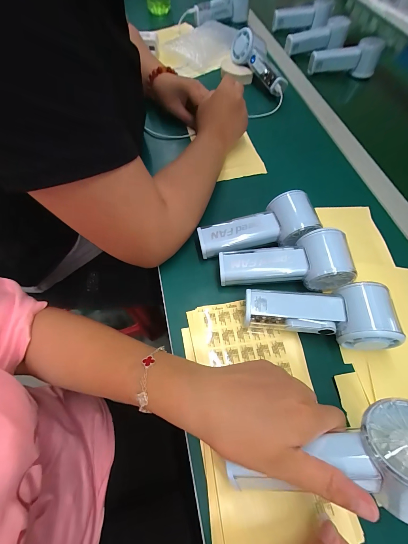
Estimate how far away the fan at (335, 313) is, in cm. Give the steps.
Edges: (245, 316), (397, 316)
Physical size ≈ 16.1 cm
Size in the image = 397 - 245 = 152 px
Focal length ≈ 250 px
Distance = focal length * physical size / size in the image = 250 * 16.1 / 152 = 26.5 cm
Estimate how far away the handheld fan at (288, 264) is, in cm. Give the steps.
Edges: (220, 285), (350, 253)
Physical size ≈ 15.8 cm
Size in the image = sqrt((350 - 220)^2 + (285 - 253)^2) = 134 px
Distance = focal length * physical size / size in the image = 250 * 15.8 / 134 = 29.5 cm
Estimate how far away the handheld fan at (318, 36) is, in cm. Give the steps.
Edges: (285, 40), (348, 29)
Physical size ≈ 15.4 cm
Size in the image = sqrt((348 - 285)^2 + (40 - 29)^2) = 64 px
Distance = focal length * physical size / size in the image = 250 * 15.4 / 64 = 60.2 cm
